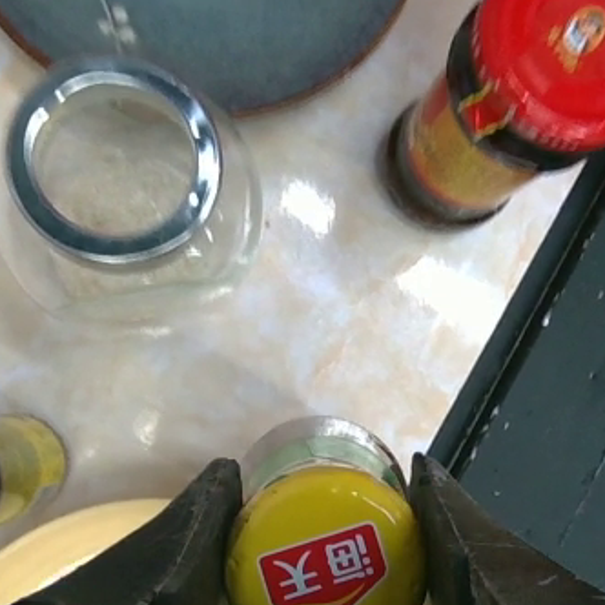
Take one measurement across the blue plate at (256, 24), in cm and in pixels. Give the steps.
Physical size ≈ 16.6 cm
Edges: (4, 30), (385, 30)
Size in pixels = 385 − 4 = 381 px
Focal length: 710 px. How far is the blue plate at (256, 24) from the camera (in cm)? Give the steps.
Depth = focal length × physical size / size in pixels = 710 × 16.6 / 381 = 30.9 cm
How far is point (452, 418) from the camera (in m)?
0.356
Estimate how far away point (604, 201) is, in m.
0.373
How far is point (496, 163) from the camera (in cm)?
25.4
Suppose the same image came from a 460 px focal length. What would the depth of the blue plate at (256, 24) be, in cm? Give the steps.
Depth = focal length × physical size / size in pixels = 460 × 16.6 / 381 = 20.0 cm
